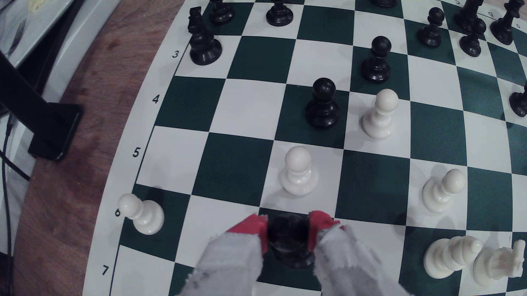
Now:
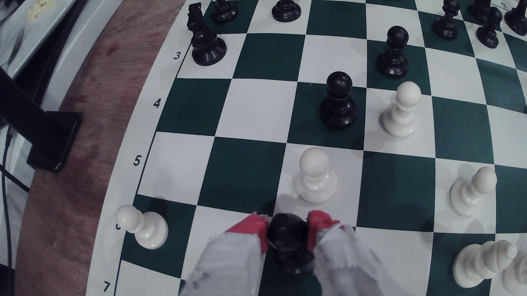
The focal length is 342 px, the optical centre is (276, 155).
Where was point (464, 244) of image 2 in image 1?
[434, 238]
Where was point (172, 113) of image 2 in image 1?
[170, 109]
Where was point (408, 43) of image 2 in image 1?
[392, 50]
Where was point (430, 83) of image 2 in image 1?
[410, 88]
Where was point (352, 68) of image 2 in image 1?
[337, 72]
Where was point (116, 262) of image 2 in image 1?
[115, 247]
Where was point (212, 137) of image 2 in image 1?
[207, 133]
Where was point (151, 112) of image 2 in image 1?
[150, 107]
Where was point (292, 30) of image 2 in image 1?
[284, 35]
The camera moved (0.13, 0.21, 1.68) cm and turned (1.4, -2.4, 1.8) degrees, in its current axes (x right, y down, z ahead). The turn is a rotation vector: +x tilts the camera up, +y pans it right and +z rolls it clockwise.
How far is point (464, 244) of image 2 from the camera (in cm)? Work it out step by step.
Same point in image 1: (434, 238)
Lens distortion: too large to triangulate
Depth by eye ≈ 12.9 cm
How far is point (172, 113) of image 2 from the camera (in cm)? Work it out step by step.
Same point in image 1: (170, 109)
Lens distortion: too large to triangulate
Depth by eye ≈ 18.1 cm
